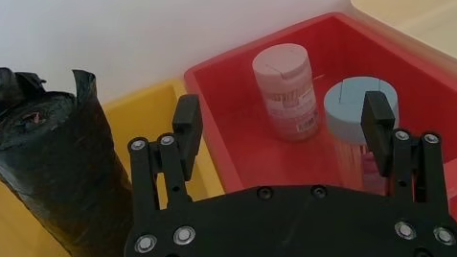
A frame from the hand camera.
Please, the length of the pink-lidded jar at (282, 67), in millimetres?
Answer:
89
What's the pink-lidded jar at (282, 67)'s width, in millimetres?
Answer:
44
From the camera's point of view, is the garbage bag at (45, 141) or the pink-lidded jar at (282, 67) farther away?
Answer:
pink-lidded jar
